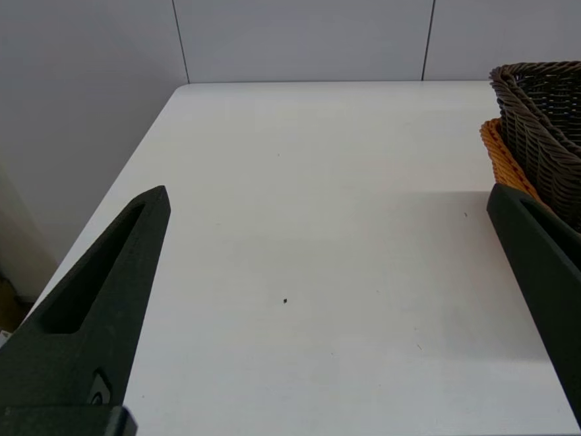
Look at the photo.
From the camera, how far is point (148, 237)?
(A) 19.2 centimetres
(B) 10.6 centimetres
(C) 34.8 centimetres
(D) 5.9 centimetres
B
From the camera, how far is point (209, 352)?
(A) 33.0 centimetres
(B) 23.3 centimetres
A
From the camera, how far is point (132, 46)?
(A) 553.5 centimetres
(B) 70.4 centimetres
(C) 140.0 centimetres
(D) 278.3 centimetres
B
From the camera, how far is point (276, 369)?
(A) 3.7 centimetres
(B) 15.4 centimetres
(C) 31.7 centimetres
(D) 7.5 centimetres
C
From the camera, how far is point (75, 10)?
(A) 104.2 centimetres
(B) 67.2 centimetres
B
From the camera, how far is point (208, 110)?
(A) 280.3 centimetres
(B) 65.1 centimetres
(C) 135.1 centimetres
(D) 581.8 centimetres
B
